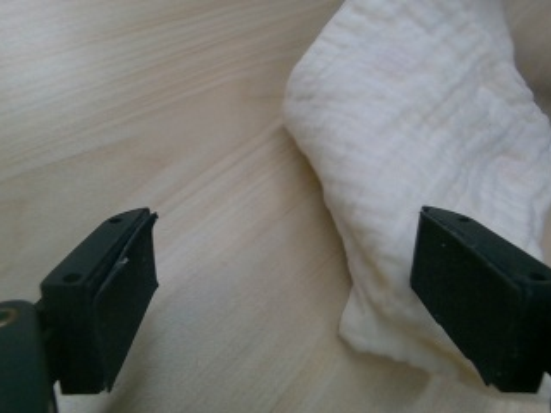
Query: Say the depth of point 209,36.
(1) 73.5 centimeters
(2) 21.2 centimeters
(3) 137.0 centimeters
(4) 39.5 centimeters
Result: (2) 21.2 centimeters
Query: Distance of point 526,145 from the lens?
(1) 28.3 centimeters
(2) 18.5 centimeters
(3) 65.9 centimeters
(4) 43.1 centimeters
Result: (2) 18.5 centimeters
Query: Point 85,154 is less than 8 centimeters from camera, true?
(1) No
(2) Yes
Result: (1) No
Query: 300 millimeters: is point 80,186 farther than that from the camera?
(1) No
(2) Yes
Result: (1) No
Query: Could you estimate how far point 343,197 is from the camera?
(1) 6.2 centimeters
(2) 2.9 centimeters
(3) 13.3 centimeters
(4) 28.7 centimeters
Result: (3) 13.3 centimeters
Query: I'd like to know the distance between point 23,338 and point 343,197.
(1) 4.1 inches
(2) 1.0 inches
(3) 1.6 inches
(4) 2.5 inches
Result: (1) 4.1 inches
